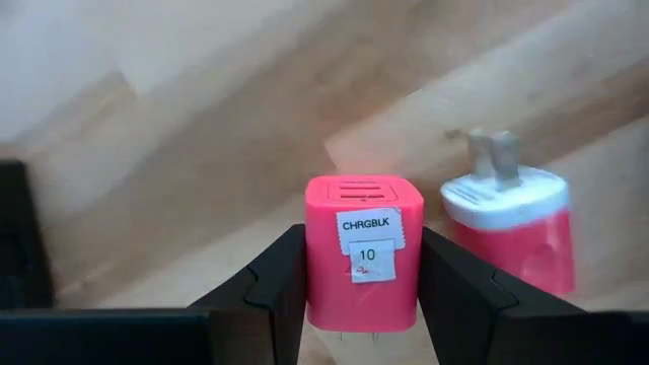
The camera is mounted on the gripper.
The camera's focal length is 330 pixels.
In the tool frame, the pink-and-white charger located at (507, 228)'s up/down displacement from the approach line is 1.1 centimeters up.
Seen from the wrist camera, the pink-and-white charger located at (507, 228) is offset from the fingertips by 4.3 centimeters right.
Right now, the pink charger block located at (364, 266) is 2.1 centimeters from the gripper tips.
